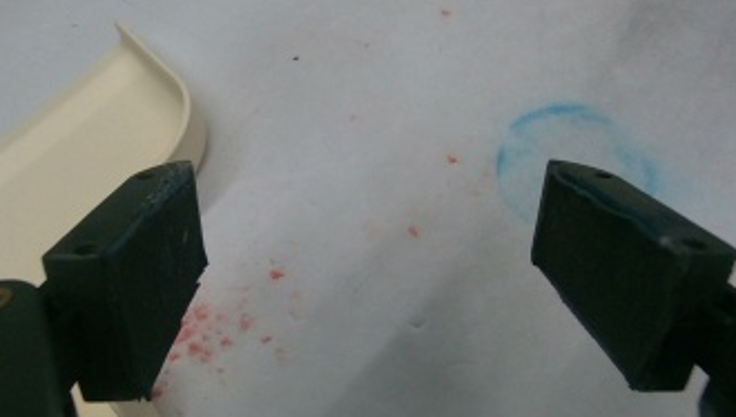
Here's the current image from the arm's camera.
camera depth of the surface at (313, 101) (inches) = 7.5
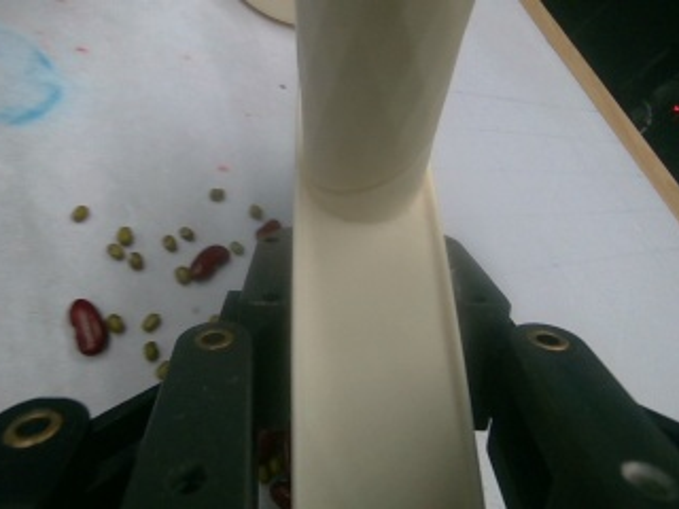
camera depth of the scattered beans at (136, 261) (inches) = 5.5
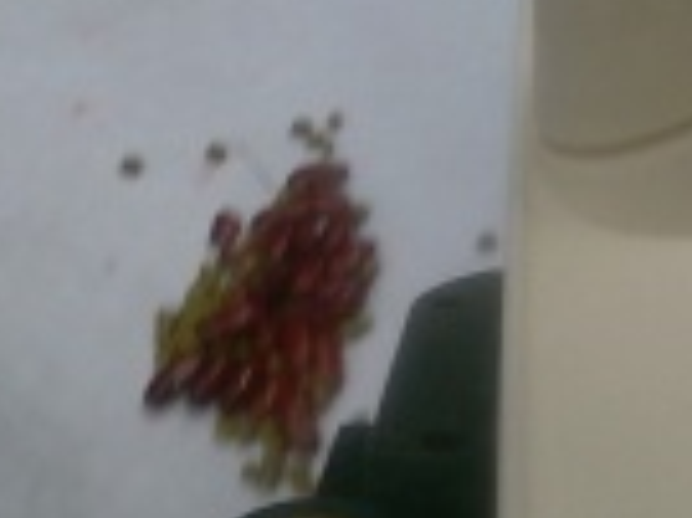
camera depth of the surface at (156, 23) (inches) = 13.7
